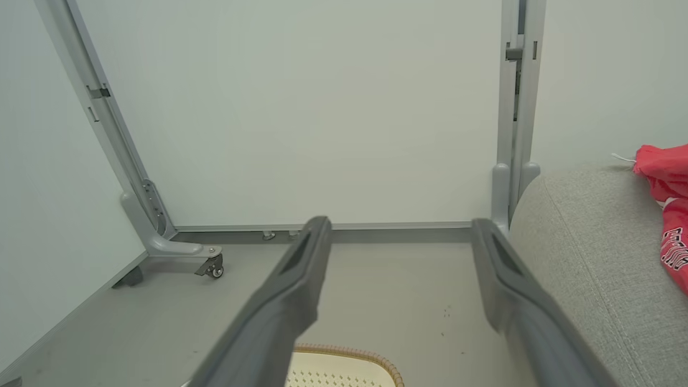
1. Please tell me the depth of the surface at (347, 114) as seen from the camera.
84 cm
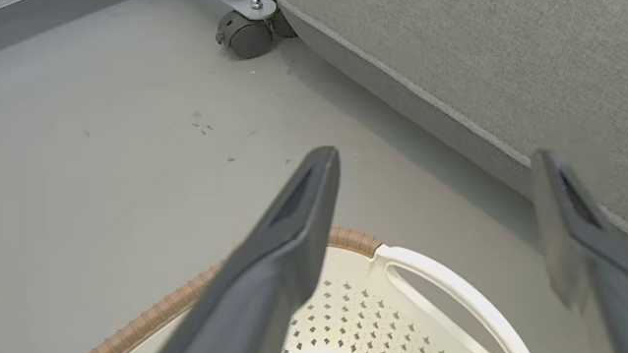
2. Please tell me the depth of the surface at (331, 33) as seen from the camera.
47 cm
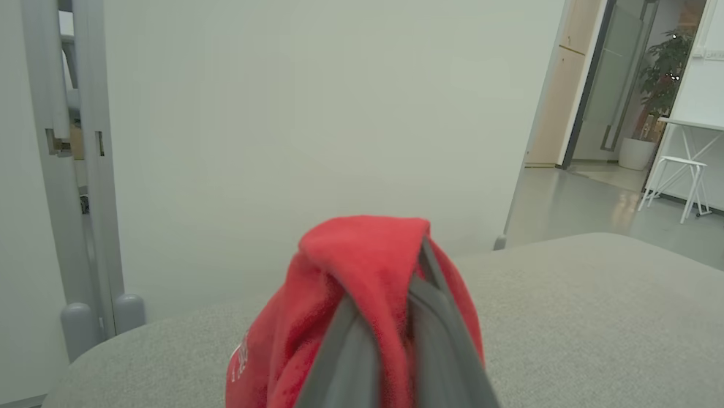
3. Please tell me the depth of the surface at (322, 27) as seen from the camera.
61 cm
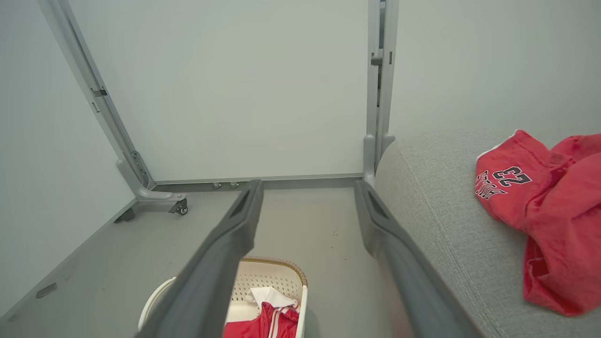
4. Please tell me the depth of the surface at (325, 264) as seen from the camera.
65 cm
